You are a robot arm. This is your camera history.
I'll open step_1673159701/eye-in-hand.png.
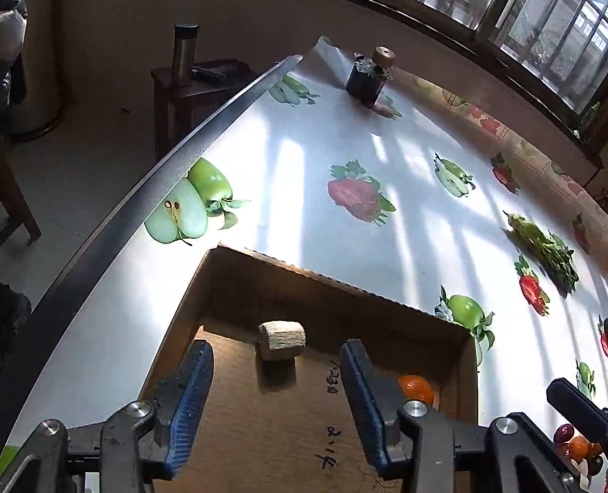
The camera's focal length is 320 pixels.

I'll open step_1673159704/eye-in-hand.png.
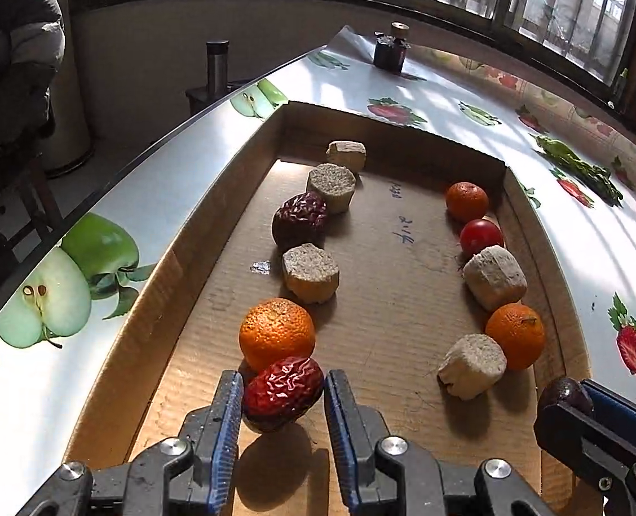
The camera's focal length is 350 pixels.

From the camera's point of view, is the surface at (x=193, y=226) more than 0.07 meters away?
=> yes
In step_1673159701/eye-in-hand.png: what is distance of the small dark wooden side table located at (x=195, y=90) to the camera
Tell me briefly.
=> Somewhere near 0.890 meters.
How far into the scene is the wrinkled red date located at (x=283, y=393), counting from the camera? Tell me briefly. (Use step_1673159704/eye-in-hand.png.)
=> 0.108 meters, roughly.
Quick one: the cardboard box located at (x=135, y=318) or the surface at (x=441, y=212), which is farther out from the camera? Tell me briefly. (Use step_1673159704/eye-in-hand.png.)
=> Looks like the surface at (x=441, y=212).
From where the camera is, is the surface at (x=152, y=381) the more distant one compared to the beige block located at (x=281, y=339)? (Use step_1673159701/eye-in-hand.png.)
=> no
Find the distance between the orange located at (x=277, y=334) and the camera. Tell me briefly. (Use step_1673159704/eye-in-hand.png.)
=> 0.129 meters, roughly.
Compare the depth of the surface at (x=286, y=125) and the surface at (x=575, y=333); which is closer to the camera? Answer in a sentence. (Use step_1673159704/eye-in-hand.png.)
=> That's the surface at (x=575, y=333).
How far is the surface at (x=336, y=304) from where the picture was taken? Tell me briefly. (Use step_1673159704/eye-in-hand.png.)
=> Estimated at 0.175 meters.
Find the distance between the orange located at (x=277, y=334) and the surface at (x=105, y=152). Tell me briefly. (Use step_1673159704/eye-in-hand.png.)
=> Approximately 2.007 meters.
